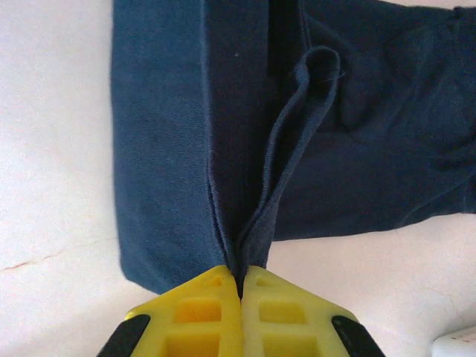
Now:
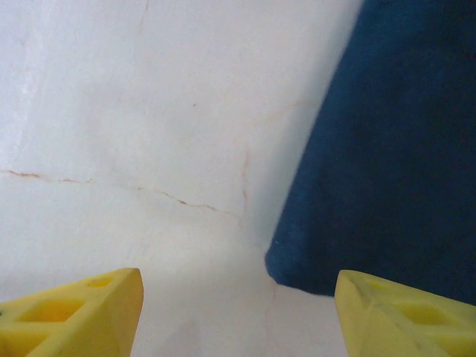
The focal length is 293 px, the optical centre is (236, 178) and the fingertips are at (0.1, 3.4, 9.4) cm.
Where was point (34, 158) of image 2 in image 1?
[19, 253]
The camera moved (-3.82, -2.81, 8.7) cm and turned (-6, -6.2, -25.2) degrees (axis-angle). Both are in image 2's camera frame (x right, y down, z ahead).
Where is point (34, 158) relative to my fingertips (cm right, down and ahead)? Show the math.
In image 1: (19, 253)
Lens distortion: small
With the camera's turn undone = (19, 253) rotated by (6, 6.2, 25.2) degrees = (61, 133)
Parallax in x = 61 - 34 = 27 px
Pixels from centre = 61 - 236 = -175 px
Depth = (focal length * move right - pixels from centre * move ahead) / parallax = (293 * (-3.82) - (-175) * 8.7) / 27 = (-1119.26 - (-1522.5)) / 27 = 403.24 / 27 = 14.9 cm
Right of the camera = (x - centre x) * depth / focal length = (34 - 236) * 14.9 / 293 = -10.3 cm
Down from the camera = (y - centre y) * depth / focal length = (158 - 178) * 14.9 / 293 = -1.0 cm
Offset = (right, down, depth) - fingertips = (-10.3, -1.0, 14.9) - (0.1, 3.4, 9.4) = (-10.4, -4.4, 5.5) cm
Is that point where the fingertips would close? no
